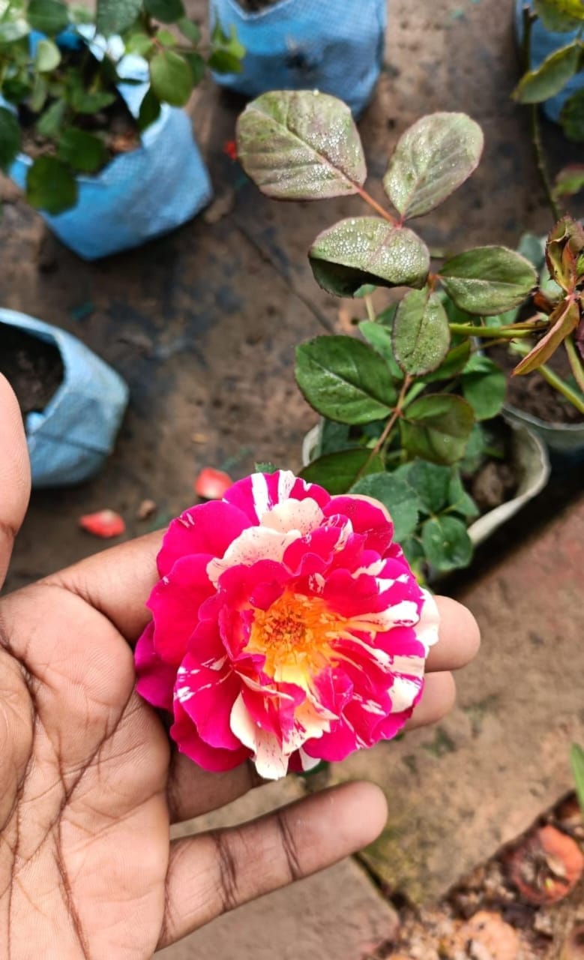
Q1. Judging from the image, how far is the blue plastic grow bag at [133, 178] from the potted plant at [406, 345], in cm? Just the number.
A1. 41.1

Q2. The blue plastic grow bag at [133, 178] — how wide is it in reality, in cm? Just the number.
A2. 15.3

Q3. Which is at a greater distance from the camera, the blue plastic grow bag at [133, 178] or the potted plant at [406, 345]?
A3. blue plastic grow bag

